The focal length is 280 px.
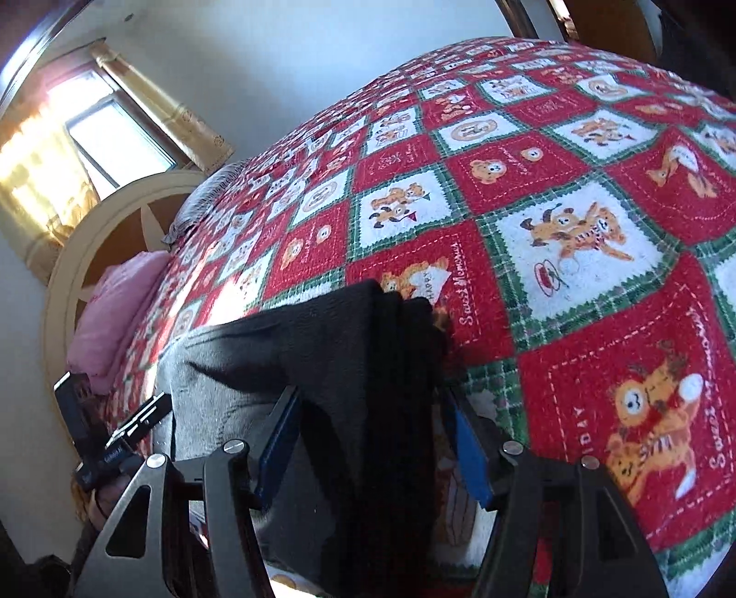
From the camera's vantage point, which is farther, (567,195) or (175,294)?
(175,294)

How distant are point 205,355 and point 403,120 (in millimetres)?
396

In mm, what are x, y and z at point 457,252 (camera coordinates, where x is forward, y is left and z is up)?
(153, -49, 36)

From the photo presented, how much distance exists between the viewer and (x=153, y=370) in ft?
1.195

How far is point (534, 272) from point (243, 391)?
0.167m

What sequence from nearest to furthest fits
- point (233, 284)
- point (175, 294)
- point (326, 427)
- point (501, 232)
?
point (326, 427) → point (501, 232) → point (233, 284) → point (175, 294)

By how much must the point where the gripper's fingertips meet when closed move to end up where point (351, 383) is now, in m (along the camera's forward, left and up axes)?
(-0.022, 0.008, 0.011)

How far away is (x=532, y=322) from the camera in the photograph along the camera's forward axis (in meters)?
0.105

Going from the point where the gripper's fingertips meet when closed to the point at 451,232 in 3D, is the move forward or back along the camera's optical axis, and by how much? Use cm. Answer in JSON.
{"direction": "forward", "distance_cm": 3.5}

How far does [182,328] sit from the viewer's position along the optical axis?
363mm

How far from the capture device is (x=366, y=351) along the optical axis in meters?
0.111

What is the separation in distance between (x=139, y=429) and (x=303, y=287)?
205mm

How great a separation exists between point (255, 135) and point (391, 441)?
8.629 feet

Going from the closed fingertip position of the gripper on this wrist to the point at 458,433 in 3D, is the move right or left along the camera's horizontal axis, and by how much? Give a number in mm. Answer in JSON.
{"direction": "right", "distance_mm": 29}

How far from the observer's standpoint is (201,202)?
113.2 cm

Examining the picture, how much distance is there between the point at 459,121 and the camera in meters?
0.258

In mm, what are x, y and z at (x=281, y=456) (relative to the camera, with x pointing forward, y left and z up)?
(80, 29, -45)

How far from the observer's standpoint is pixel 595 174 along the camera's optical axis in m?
0.115

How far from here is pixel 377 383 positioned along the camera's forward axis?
0.107 meters

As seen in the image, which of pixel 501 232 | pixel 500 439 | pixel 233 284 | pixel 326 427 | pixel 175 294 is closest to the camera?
pixel 500 439

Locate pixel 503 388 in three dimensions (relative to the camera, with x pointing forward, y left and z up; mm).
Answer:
(99, -52, -28)

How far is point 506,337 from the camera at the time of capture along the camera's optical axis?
11.0 centimetres

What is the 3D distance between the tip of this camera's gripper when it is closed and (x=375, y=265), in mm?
92

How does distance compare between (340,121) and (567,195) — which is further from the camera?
(340,121)

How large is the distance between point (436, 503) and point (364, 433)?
0.042 meters

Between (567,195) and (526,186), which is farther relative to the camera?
(526,186)

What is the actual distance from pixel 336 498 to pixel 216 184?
155.5 cm
